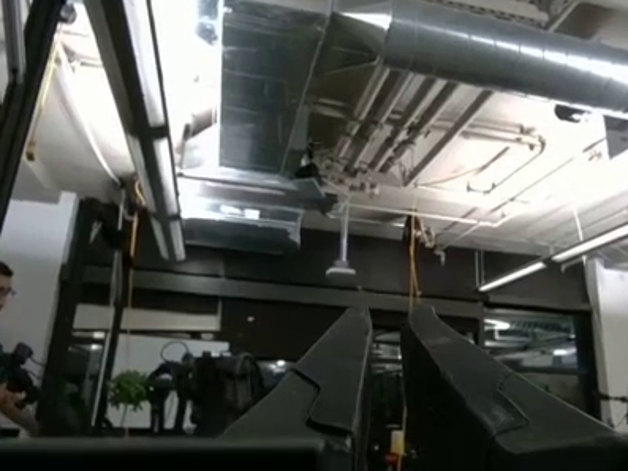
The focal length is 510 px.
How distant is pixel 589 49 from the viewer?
7.419 feet

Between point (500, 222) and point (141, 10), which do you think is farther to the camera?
point (500, 222)

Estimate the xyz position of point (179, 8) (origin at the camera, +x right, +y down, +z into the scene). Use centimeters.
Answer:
(-62.0, -105.5, 244.1)

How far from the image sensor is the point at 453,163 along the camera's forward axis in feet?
12.466

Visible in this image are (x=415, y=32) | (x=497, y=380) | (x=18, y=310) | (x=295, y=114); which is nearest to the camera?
(x=497, y=380)

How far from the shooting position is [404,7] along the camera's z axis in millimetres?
2165

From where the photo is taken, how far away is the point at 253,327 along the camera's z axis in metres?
4.887

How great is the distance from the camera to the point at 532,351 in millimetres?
4906

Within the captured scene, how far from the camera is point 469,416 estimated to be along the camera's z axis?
63mm

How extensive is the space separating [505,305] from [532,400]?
536.9 cm

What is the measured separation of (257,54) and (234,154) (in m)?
1.084

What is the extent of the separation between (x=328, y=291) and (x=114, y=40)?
3273mm

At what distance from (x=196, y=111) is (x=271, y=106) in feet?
1.990

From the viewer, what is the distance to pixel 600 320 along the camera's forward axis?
4697mm

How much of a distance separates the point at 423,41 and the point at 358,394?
232.2cm

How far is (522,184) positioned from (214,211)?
100.40 inches

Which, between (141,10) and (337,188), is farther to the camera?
(337,188)

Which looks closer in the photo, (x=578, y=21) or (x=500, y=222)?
(x=578, y=21)

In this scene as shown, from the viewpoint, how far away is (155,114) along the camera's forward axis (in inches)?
106.81

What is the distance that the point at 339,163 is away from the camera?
3.929 metres

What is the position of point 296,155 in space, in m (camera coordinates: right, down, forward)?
(-0.109, -0.530, 3.446)

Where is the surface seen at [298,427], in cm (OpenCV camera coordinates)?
(-0.2, 2.3, 6.0)

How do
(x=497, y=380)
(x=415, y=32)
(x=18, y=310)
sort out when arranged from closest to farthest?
(x=497, y=380) < (x=415, y=32) < (x=18, y=310)
